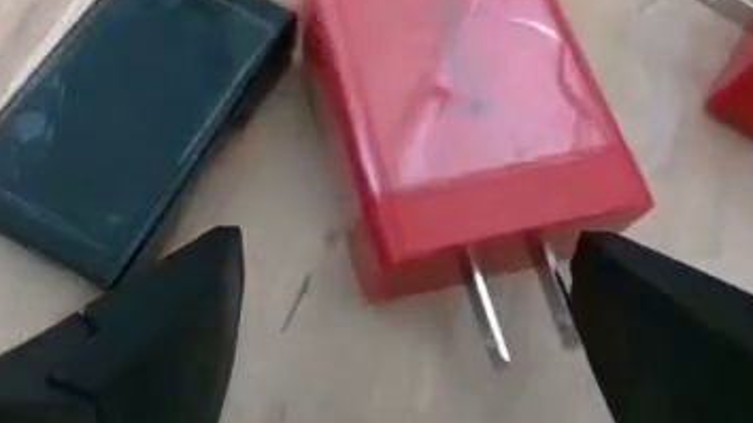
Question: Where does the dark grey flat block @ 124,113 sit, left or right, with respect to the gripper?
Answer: The answer is left.

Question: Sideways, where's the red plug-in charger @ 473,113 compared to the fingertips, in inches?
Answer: 0.5 in right, more or less.

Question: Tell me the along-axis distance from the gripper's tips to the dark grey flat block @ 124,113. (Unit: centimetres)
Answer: Around 1.5 cm forward.

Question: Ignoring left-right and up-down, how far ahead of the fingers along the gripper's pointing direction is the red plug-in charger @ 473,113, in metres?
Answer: About 0.010 m, forward only.

